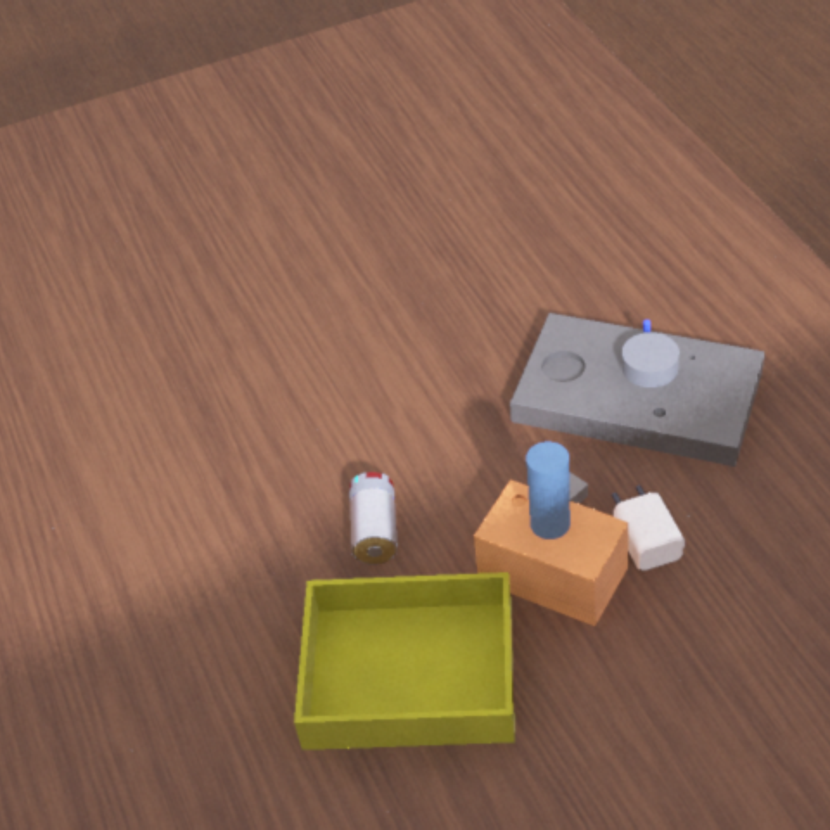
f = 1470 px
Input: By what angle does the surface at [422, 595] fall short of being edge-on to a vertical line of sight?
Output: about 0°
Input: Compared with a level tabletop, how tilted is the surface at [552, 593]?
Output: about 90°
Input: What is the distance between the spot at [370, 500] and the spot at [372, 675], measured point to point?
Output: about 5 inches
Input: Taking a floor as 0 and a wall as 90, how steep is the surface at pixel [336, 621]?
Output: about 0°
